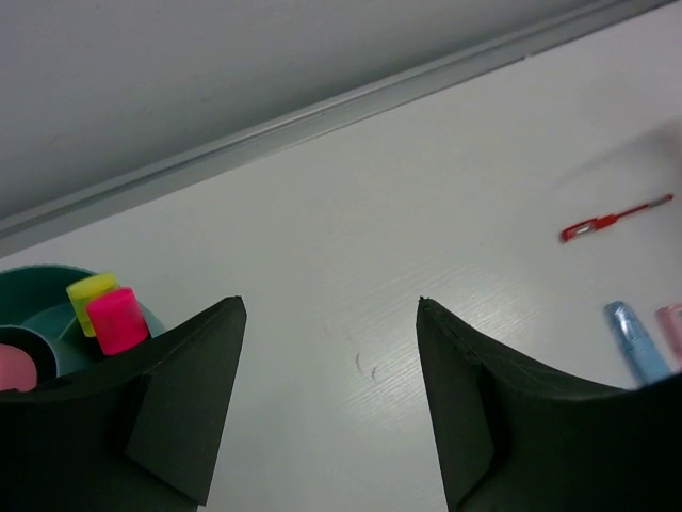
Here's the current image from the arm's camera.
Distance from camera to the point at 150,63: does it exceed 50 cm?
no

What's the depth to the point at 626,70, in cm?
The point at 626,70 is at a depth of 52.5 cm.

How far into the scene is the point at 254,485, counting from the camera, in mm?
Relative to the camera, the point at 254,485 sits at a depth of 310 mm.

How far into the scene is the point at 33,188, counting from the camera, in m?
The camera is separated from the point at 33,188 by 0.391 m.

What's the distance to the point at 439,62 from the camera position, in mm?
From the lens, the point at 439,62 is about 522 mm away.

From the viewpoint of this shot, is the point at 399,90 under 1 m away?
yes

